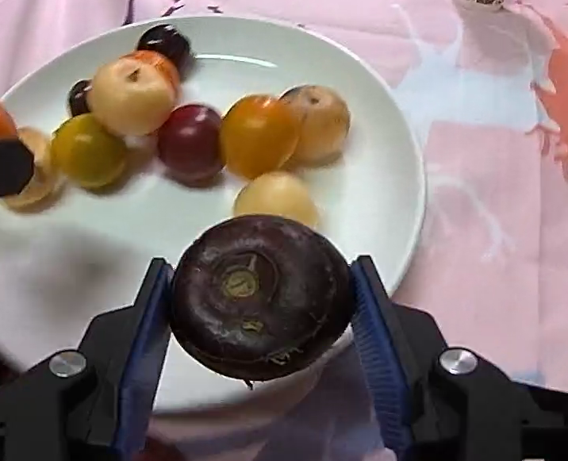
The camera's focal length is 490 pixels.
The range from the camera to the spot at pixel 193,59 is 30.7 cm.
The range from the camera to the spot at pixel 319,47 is 28.9 cm.
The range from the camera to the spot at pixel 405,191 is 23.1 cm.
